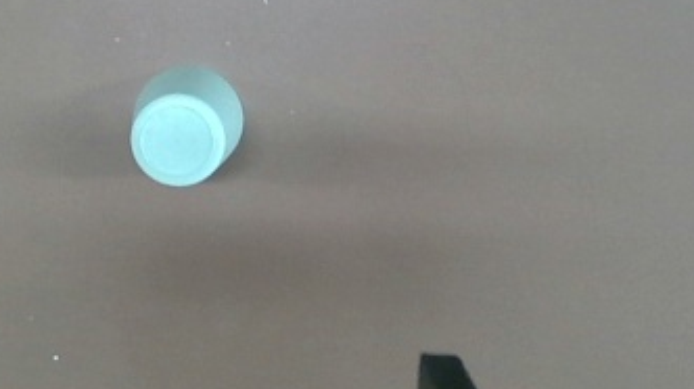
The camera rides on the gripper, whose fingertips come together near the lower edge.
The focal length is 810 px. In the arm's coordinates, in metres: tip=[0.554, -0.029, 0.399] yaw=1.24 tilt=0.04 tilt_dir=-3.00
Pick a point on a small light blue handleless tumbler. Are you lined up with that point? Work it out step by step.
Small light blue handleless tumbler: pixel (187, 111)
Going straight down, the gripper lands at: (228, 133)
Offset right in the picture: about -0.025 m
Offset up in the picture: about 0.015 m
Picture right, in the arm's axes = (cos(yaw), sin(yaw)) = (cos(1.24), sin(1.24)) = (0.325, 0.946)
Picture up, in the arm's axes = (-sin(yaw), cos(yaw)) = (-0.946, 0.325)
Move = offset right * picture right + offset up * picture up = -0.025 * (0.325, 0.946) + 0.015 * (-0.946, 0.325) = (-0.022, -0.019) m
Goal = tip + move = (0.554, -0.029) + (-0.022, -0.019) = (0.532, -0.048) m
Distance to move = sqrt((-0.022)^2 + (-0.019)^2) = 0.029 m
Lined up (within 0.02 m)? 0.029 >= 0.02, so no
